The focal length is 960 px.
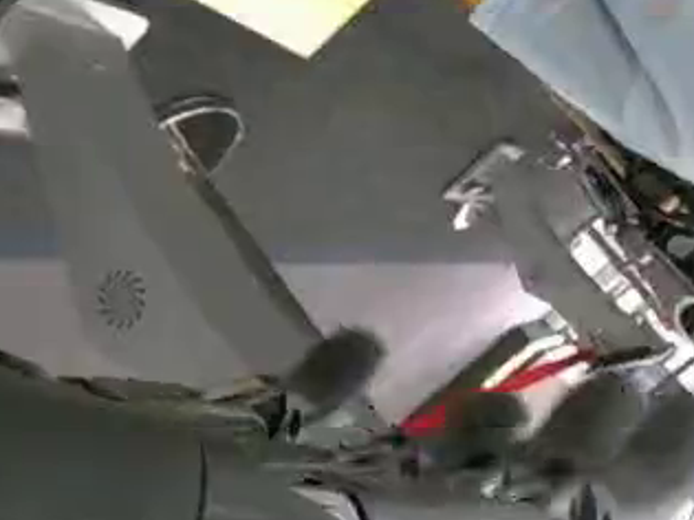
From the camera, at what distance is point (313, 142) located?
8.868 feet

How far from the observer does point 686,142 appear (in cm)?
92.8

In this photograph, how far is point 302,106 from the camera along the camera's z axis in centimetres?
251.8

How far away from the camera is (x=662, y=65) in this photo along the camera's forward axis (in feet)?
3.014

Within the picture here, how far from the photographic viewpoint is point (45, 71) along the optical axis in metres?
1.585

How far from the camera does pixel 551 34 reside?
965 millimetres
